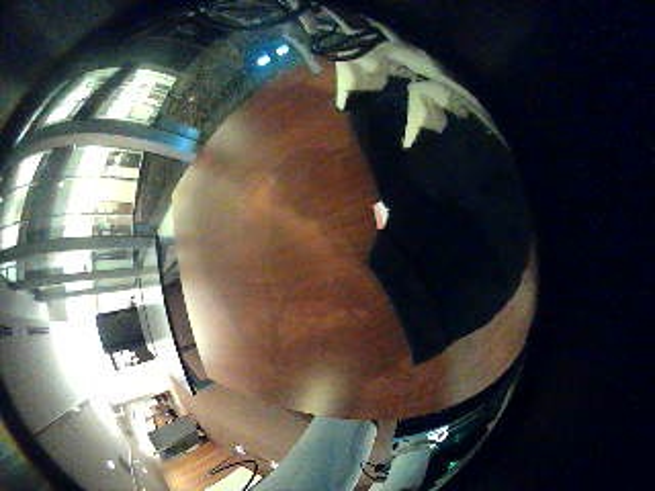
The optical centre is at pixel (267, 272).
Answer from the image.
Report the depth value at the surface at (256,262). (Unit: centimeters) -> ~22.6 cm
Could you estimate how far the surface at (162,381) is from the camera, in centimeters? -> ~425.2 cm
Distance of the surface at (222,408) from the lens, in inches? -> ~76.2 in
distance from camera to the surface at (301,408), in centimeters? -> ~19.2 cm
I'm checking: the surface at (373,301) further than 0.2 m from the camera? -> No
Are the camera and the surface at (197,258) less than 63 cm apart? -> Yes
